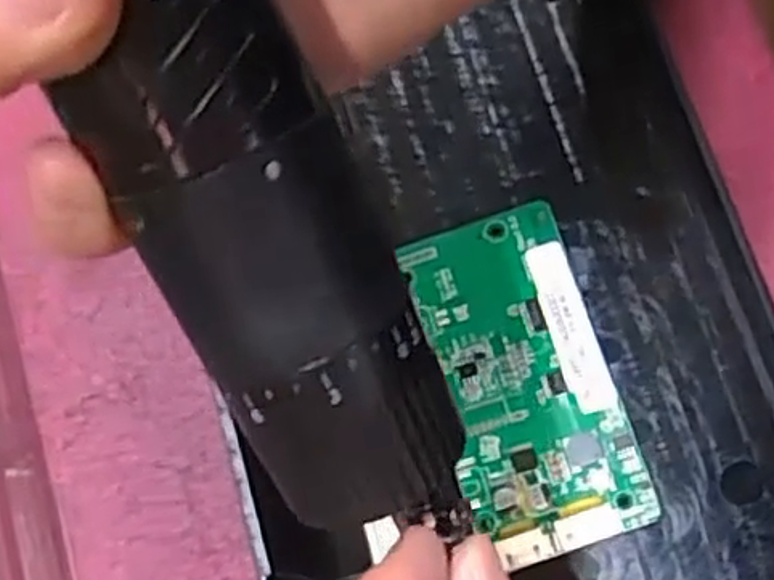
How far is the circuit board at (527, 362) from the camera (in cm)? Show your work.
Edges: (467, 224), (579, 548)
Real size ~ 9.3 cm
Apparent size = sqrt((579 - 467)**2 + (548 - 224)**2) = 343 px
Focal length ~ 1010 px
Distance from the camera = focal length * real size / apparent size = 1010 * 9.3 / 343 = 27.4 cm
